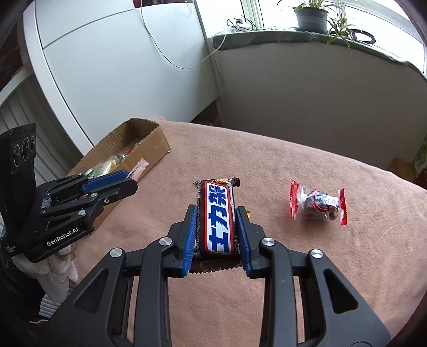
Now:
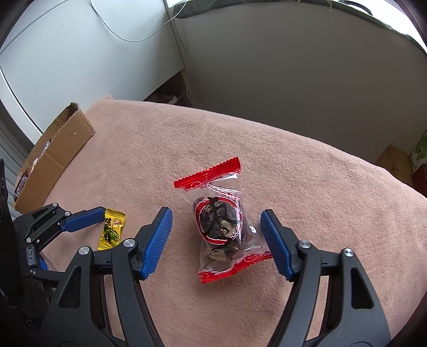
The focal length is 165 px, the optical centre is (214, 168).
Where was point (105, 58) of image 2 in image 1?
[157, 80]
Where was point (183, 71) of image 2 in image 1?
[217, 100]
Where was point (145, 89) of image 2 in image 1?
[189, 113]
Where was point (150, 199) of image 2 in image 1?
[265, 199]
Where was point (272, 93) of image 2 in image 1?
[299, 122]
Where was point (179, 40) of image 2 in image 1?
[216, 70]
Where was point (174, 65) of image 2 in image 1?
[211, 93]
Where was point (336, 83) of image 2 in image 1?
[350, 112]
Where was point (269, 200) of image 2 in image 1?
[336, 193]
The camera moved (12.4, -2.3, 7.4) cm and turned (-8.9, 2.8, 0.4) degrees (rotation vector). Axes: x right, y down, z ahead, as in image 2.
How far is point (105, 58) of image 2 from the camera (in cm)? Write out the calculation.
Same point in image 1: (157, 80)
Lens distortion: too large to triangulate
Estimated depth ≈ 34.5 cm
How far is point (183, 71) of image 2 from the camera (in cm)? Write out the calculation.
Same point in image 1: (217, 100)
Lens distortion: too large to triangulate
Estimated depth ≈ 67.2 cm
